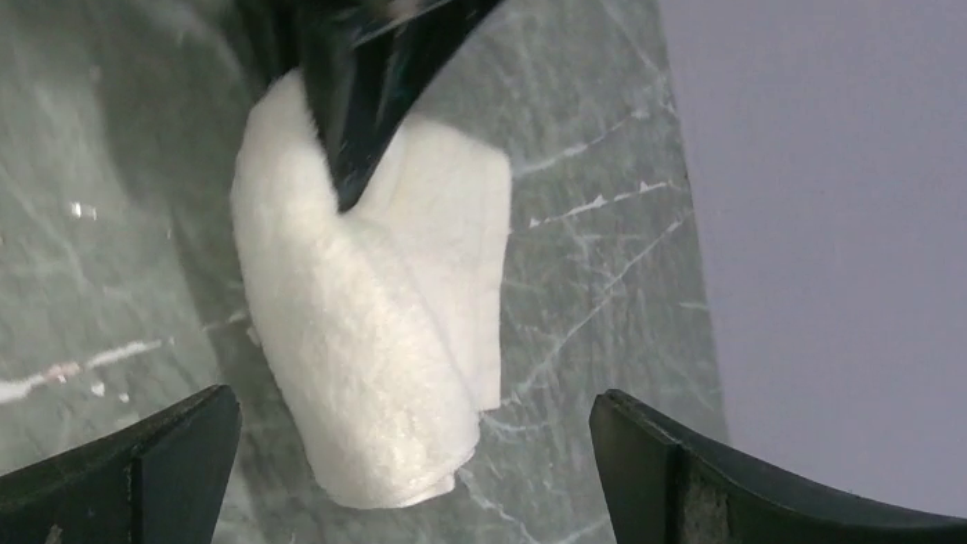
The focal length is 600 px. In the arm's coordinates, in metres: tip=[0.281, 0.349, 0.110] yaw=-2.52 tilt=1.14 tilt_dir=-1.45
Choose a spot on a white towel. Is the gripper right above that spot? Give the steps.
White towel: at (371, 281)
Where the gripper would land: (214, 388)
Gap right in the picture: about 0.030 m
Gap up in the picture: about 0.039 m
Picture right, in the arm's axes = (cos(yaw), sin(yaw)) = (cos(-2.52), sin(-2.52)) = (-0.813, -0.582)
Picture up, in the arm's axes = (-sin(yaw), cos(yaw)) = (0.582, -0.813)
Move = gap right * picture right + gap up * picture up = 0.030 * (-0.813, -0.582) + 0.039 * (0.582, -0.813) = (-0.002, -0.049) m
Target = tip + move = (0.281, 0.349) + (-0.002, -0.049) = (0.279, 0.300) m
Length of the move = sqrt((-0.002)^2 + (-0.049)^2) = 0.049 m
Lined up (within 0.02 m)? 0.049 >= 0.02, so no
